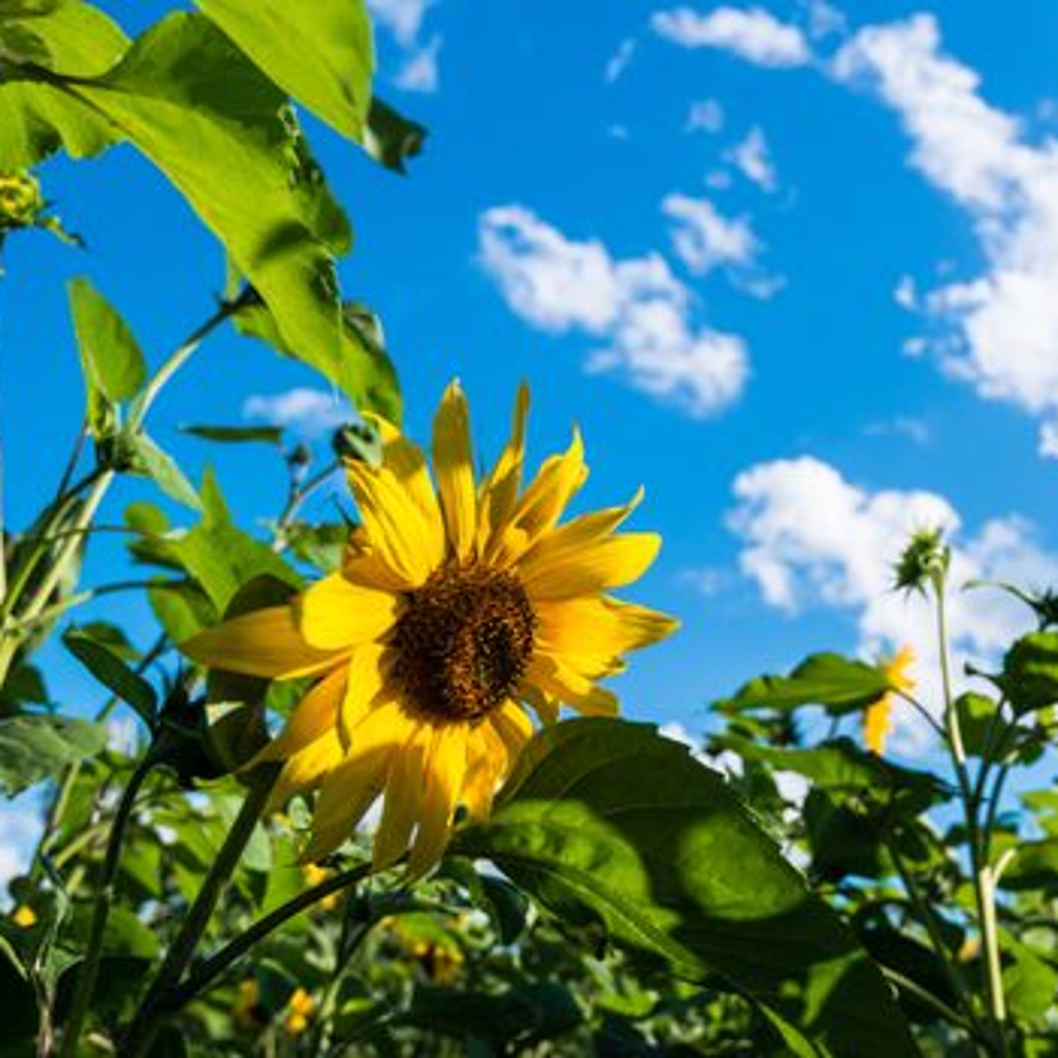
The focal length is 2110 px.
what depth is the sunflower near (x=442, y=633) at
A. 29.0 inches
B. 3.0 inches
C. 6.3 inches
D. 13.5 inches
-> A. 29.0 inches
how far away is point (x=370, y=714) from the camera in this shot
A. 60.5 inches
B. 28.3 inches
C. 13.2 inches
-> B. 28.3 inches
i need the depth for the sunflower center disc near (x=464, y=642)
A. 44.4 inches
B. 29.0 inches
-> B. 29.0 inches
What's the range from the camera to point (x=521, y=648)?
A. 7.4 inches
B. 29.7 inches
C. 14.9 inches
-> B. 29.7 inches
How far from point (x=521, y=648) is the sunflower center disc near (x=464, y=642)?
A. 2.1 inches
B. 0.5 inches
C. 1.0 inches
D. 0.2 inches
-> C. 1.0 inches
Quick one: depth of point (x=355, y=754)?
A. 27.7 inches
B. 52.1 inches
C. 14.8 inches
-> A. 27.7 inches
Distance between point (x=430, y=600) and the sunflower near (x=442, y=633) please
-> 0.5 inches
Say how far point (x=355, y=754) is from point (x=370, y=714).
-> 0.7 inches
